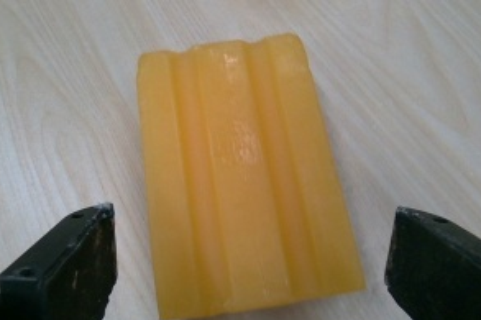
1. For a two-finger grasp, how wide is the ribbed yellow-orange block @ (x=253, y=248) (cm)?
7.2cm
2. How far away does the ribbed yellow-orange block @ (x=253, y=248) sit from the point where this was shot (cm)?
12.6cm
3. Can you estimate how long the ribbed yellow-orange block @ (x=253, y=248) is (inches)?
4.2in
